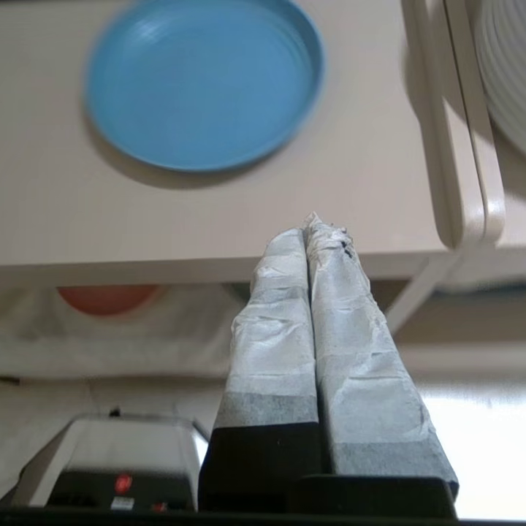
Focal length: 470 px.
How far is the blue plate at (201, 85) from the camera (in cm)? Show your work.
Actual size ≈ 18.8 cm
Endpoints: (87, 85), (320, 85)
Size in the image = 320 - 87 = 233 px
Distance = focal length · actual size / size in the image = 470 · 18.8 / 233 = 37.9 cm
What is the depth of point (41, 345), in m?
0.79
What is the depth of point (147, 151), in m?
0.37
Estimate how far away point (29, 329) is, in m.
0.79
